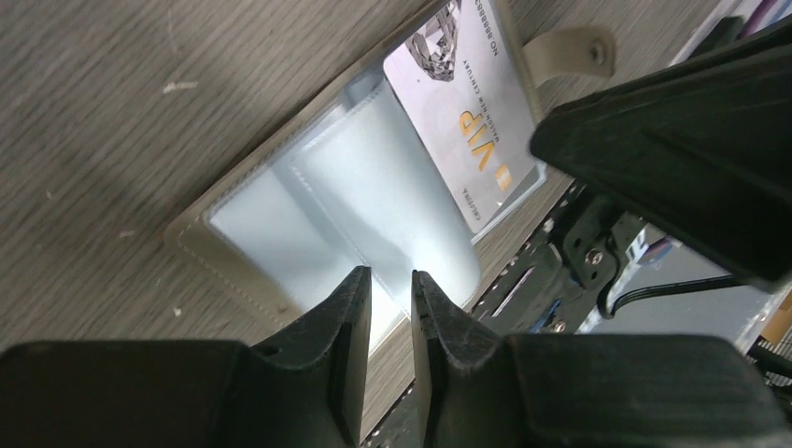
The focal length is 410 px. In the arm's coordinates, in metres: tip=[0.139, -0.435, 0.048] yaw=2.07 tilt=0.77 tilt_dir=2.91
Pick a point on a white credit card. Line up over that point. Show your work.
White credit card: pixel (449, 69)
Where the gripper would land: (370, 262)
Error right in the image: about 0.034 m
Error up in the image: about 0.073 m
Image right, in the arm's axes = (cos(yaw), sin(yaw)) = (cos(2.07), sin(2.07)) = (-0.479, 0.878)
Image up, in the arm's axes = (-sin(yaw), cos(yaw)) = (-0.878, -0.479)
Move = error right * image right + error up * image up = 0.034 * (-0.479, 0.878) + 0.073 * (-0.878, -0.479) = (-0.080, -0.005) m
Goal = tip + move = (0.139, -0.435) + (-0.080, -0.005) = (0.059, -0.440) m
Length of the move = sqrt((-0.080)^2 + (-0.005)^2) = 0.080 m
Lined up already (within 0.02 m)? 0.080 >= 0.02, so no
